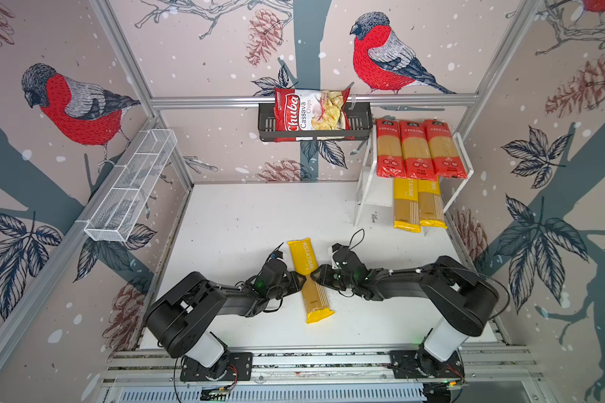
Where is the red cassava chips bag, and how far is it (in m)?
(321, 110), 0.886 m
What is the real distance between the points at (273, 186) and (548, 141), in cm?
98.4
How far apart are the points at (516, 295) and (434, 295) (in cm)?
55.5
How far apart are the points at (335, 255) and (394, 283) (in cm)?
20.3
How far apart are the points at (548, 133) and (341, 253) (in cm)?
64.2
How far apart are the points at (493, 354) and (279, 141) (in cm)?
96.2
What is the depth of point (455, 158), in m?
0.81
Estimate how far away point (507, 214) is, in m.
0.82
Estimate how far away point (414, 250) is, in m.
1.01
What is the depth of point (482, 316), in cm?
45.7
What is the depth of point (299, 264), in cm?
93.8
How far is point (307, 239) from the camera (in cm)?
102.4
